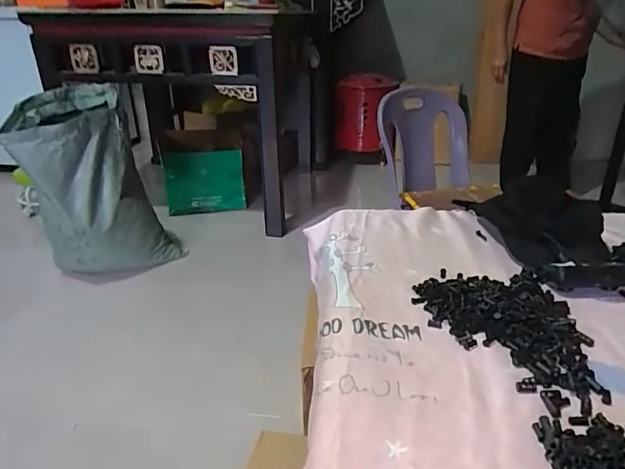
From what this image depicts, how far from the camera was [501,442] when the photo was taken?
0.396 metres

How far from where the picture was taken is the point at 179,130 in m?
2.373

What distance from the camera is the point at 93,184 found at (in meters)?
1.506

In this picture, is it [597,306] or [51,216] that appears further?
[51,216]

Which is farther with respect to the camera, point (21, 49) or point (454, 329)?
point (21, 49)

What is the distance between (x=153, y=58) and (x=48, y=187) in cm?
53.0

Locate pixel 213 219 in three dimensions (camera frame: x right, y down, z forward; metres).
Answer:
(-0.454, -0.069, 2.163)

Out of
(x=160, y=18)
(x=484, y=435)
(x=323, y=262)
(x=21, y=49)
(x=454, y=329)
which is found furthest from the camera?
(x=21, y=49)

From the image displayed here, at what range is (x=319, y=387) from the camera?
46.2cm

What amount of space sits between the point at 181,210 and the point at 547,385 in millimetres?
1946

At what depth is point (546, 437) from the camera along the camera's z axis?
389 mm

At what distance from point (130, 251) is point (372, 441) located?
1.406 meters

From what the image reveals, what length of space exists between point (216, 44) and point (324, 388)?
136.6 cm

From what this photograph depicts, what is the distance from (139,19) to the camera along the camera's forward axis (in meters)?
1.592

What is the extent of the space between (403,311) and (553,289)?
21.4 cm

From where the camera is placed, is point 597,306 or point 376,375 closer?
point 376,375

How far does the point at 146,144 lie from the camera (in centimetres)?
275.1

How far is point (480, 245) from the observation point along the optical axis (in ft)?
2.410

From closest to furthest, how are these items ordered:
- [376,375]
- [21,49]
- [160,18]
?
[376,375]
[160,18]
[21,49]

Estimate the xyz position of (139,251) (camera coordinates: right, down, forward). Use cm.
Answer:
(-59.7, 6.1, 163.6)

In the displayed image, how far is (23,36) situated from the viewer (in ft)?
6.983

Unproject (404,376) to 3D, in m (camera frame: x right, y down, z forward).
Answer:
(0.095, 0.145, 0.472)

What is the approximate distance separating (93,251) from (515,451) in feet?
4.831
